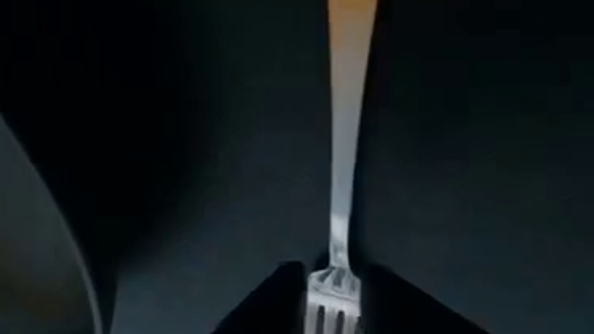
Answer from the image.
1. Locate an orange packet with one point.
Not in frame
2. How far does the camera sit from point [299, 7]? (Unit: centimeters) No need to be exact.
11 cm
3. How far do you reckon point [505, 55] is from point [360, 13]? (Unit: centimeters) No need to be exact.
3 cm
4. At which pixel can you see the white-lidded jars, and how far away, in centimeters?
No white-lidded jars in this image
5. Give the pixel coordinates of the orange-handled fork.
[342, 195]
